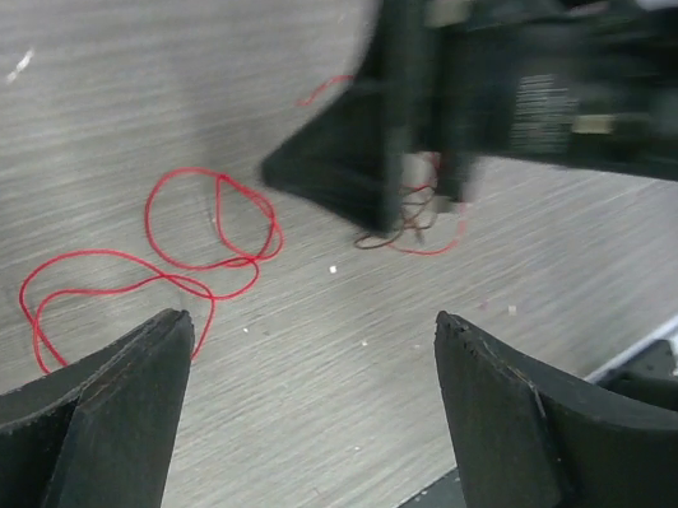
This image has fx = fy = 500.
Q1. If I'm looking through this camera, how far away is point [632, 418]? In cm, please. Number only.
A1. 7.1

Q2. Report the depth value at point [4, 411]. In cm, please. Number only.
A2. 7.2

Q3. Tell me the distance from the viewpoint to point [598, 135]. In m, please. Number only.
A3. 0.184

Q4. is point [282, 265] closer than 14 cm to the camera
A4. no

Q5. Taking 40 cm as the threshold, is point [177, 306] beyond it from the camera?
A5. no

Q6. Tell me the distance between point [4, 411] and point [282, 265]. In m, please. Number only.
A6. 0.287

